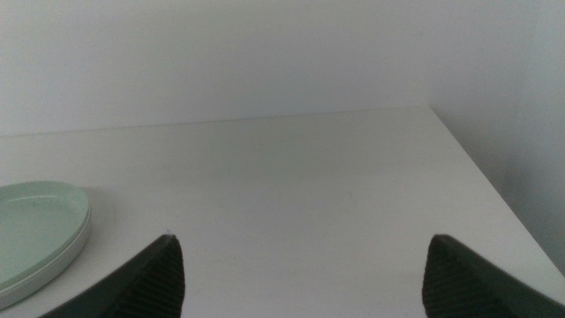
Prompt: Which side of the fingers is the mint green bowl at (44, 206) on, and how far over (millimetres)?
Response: 274 mm left

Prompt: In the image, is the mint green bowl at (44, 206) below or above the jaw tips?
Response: Above

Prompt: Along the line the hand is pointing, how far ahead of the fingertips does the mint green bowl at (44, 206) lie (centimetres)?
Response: Roughly 30 cm

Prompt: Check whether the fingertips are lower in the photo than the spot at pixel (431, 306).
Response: No

